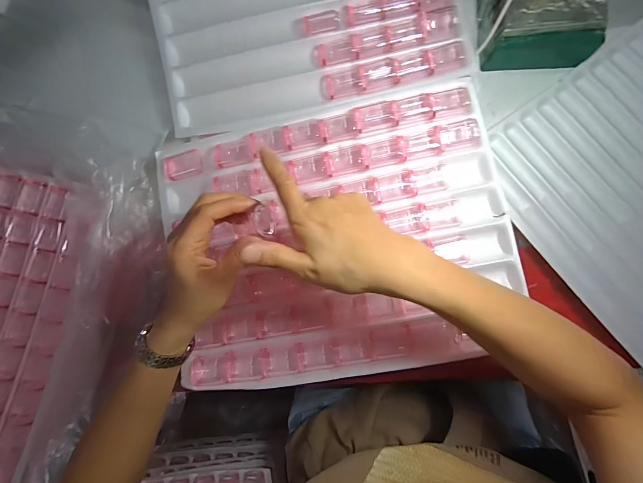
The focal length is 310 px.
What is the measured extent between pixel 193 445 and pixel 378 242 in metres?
0.695

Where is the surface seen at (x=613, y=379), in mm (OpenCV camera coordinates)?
(221, 104, 232)

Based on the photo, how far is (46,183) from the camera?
410 mm

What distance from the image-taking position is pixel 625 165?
37.4 centimetres

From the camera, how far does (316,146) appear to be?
1.208ft

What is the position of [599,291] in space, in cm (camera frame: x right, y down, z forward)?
(32.3, 5.7, 35.5)

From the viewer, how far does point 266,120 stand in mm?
455

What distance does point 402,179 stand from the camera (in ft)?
1.123

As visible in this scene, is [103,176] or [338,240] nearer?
[338,240]

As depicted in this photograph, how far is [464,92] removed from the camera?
349 mm

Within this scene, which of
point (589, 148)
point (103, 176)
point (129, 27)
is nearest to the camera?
point (103, 176)

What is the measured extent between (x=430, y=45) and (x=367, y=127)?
144 mm

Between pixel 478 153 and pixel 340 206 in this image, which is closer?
pixel 340 206

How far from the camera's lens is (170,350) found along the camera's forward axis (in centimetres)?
27.7

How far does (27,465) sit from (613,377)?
2.007 feet

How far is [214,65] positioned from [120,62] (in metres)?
0.206

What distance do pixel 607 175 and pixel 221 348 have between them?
508 millimetres

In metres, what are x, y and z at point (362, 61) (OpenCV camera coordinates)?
(0.053, -0.229, 0.390)

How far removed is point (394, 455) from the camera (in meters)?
0.299

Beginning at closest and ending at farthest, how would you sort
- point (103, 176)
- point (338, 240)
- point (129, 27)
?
point (338, 240)
point (103, 176)
point (129, 27)

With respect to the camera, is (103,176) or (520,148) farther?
(520,148)

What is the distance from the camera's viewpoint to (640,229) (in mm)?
361

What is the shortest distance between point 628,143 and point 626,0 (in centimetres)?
18.0
